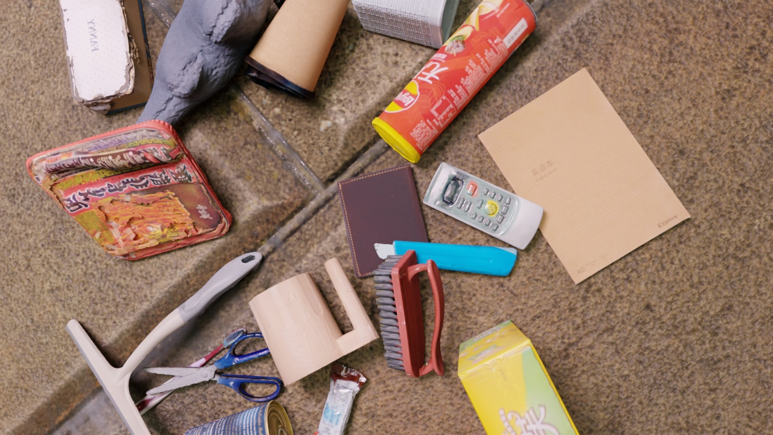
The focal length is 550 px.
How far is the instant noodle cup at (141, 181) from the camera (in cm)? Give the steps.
Edges: (27, 160), (230, 225)
True span across the line of sight ≈ 25.0 cm
Span in the image = √((230 − 27)² + (225 − 160)²) = 213 px
Depth = focal length × true span / span in the image = 550 × 25.0 / 213 = 64.6 cm
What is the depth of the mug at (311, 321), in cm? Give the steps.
Edges: (265, 343), (358, 296)
True span across the line of sight ≈ 11.8 cm
Span in the image = √((358 − 265)² + (343 − 296)²) = 104 px
Depth = focal length × true span / span in the image = 550 × 11.8 / 104 = 62.4 cm
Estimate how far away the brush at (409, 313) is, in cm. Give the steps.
Edges: (406, 251), (422, 375)
True span across the line of sight ≈ 14.0 cm
Span in the image = √((422 − 406)² + (375 − 251)²) = 125 px
Depth = focal length × true span / span in the image = 550 × 14.0 / 125 = 61.6 cm
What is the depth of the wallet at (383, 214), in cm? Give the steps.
Edges: (348, 179), (372, 275)
True span across the line of sight ≈ 11.9 cm
Span in the image = √((372 − 348)² + (275 − 179)²) = 99 px
Depth = focal length × true span / span in the image = 550 × 11.9 / 99 = 66.1 cm
